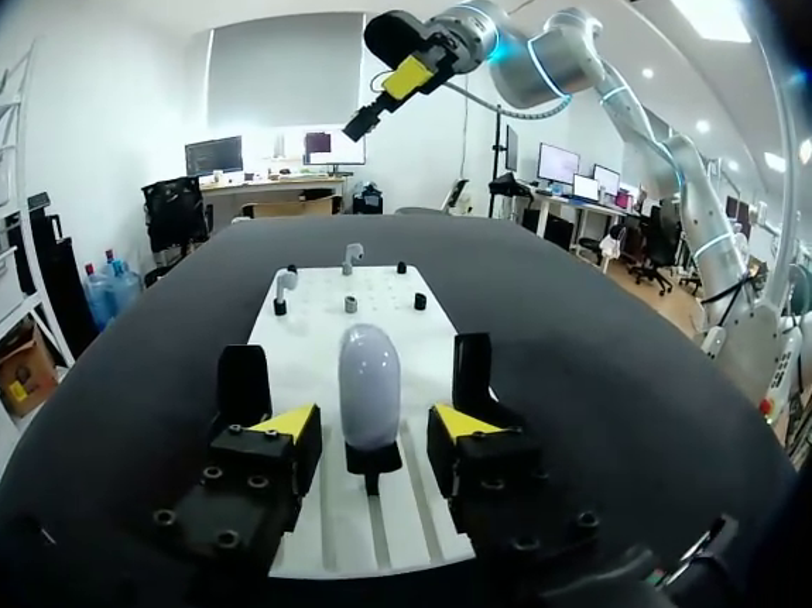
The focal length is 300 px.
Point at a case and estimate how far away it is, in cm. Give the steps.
Location: (370, 380)
Edges: (339, 387), (400, 387)
Size in pixels = 400 - 339 = 61 px
Real size ≈ 2.2 cm
Distance from the camera = focal length * real size / size in pixels = 300 * 2.2 / 61 = 10.8 cm
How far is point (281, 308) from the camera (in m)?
0.24
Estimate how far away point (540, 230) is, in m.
2.13
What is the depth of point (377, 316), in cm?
24.5
